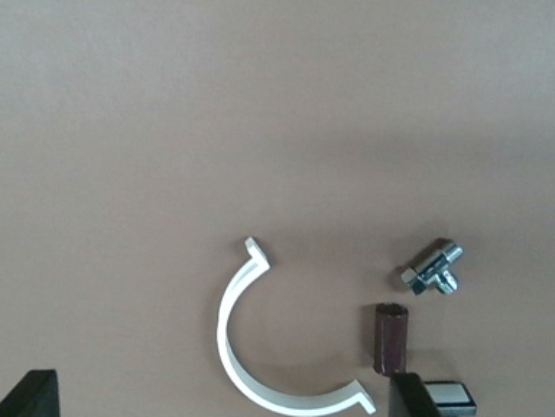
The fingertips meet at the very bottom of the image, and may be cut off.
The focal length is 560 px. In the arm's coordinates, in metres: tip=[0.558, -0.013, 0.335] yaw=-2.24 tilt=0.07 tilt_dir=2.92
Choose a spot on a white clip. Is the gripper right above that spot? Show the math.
White clip: at (294, 406)
Spot straight below the gripper: (235, 204)
Gap right in the image ≈ 0.050 m
Gap up in the image ≈ -0.192 m
Image right, in the arm's axes = (cos(yaw), sin(yaw)) = (cos(-2.24), sin(-2.24)) = (-0.620, -0.784)
Image up, in the arm's axes = (-sin(yaw), cos(yaw)) = (0.784, -0.620)
Move = gap right × image right + gap up × image up = 0.050 × (-0.620, -0.784) + (-0.192) × (0.784, -0.620) = (-0.182, 0.080) m
New position = tip + move = (0.558, -0.013) + (-0.182, 0.080) = (0.376, 0.067) m
Length of the move = √((-0.182)² + 0.080²) = 0.199 m
Lined up (within 0.02 m)? 0.199 ≥ 0.02, so no
